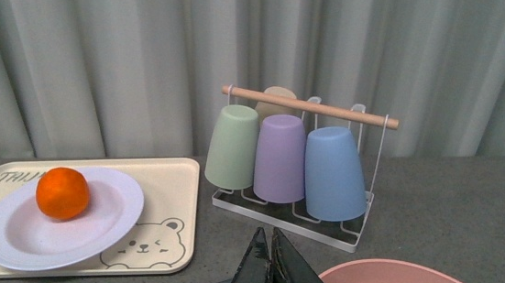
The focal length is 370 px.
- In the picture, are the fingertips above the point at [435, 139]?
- No
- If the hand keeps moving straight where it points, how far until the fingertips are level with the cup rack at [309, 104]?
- About 40.9 centimetres
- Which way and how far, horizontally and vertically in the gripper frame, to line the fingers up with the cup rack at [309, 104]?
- Right: 10.5 centimetres; down: 12.9 centimetres
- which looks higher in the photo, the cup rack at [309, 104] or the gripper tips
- The cup rack at [309, 104]
